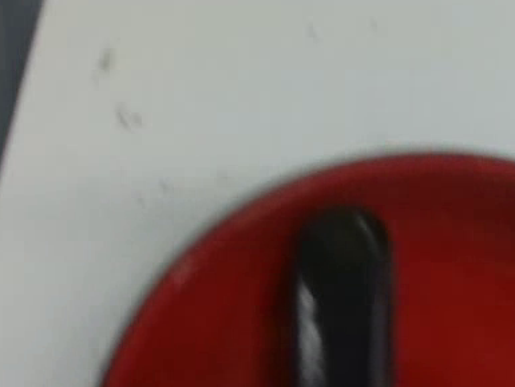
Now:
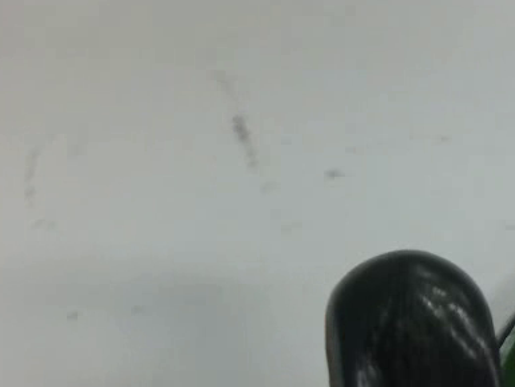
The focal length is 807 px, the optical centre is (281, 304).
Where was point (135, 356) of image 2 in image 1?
[381, 64]
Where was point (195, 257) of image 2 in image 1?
out of view
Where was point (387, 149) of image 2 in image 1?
out of view
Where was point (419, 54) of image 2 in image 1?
out of view
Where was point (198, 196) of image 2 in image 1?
out of view
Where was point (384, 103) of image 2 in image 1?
out of view
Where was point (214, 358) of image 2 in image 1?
[463, 64]
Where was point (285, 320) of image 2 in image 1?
out of view
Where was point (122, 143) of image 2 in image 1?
out of view
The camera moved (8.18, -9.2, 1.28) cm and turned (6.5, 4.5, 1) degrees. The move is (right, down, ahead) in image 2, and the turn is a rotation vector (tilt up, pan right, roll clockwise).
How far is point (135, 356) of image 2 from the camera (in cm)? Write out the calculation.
Match in image 1: (381, 64)
Lens distortion: small
Corrected for the turn = (381, 64) rotated by (-6.5, -4.5, -1) degrees = (312, 161)
Shift in y = 161 − 356 = -195 px
Pixels from centre = 161 − 304 = -143 px
Depth = (focal length × move down − pixels from centre × move ahead) ÷ shift = (807 × (-9.2) − (-143) × 1.28) ÷ (-195) = (-7424.4 − (-183.04)) ÷ (-195) = -7241.36 ÷ (-195) = 37.1 cm
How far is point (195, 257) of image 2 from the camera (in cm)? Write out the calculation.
Match in image 1: out of view, so can't triangulate
Estimated depth ≈ 39.8 cm
